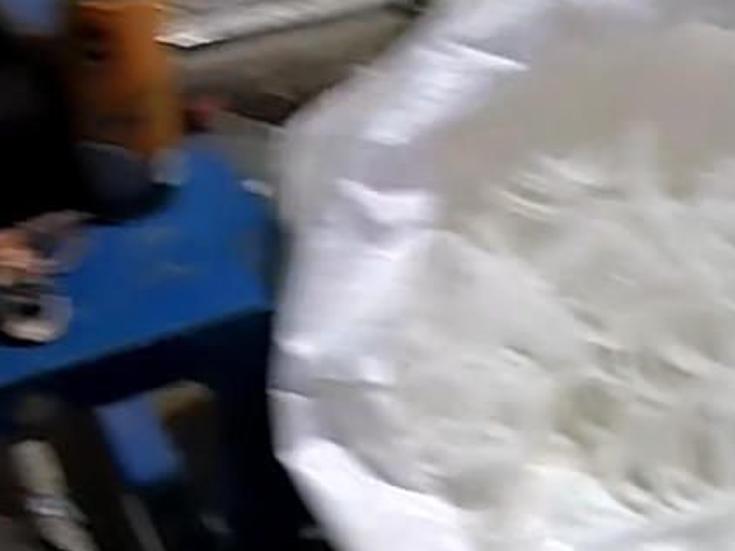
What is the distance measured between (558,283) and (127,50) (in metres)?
0.284

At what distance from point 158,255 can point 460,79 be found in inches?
8.88

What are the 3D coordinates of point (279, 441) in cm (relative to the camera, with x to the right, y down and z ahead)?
(-4.3, 8.1, 53.8)

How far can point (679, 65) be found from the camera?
625 millimetres

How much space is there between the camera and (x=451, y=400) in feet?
1.936

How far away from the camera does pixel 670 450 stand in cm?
59.7

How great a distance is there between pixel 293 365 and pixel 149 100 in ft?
0.741

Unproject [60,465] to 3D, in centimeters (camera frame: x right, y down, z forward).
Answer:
(-37.9, 23.5, 134.8)

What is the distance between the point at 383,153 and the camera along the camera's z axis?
0.546m

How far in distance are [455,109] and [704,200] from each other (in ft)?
0.530

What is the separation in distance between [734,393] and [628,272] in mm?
90

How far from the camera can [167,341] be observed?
24.35 inches

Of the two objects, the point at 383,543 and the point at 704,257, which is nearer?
the point at 383,543

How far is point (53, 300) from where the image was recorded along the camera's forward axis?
618mm

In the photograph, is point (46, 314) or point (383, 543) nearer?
point (383, 543)

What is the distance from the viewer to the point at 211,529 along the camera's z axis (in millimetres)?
986

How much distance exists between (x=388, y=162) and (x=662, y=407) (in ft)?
0.663

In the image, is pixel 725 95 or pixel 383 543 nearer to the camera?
pixel 383 543

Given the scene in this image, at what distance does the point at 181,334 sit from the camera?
619 mm

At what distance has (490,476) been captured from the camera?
586 mm

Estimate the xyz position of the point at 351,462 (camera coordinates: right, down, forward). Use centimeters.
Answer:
(-0.8, 9.2, 54.6)
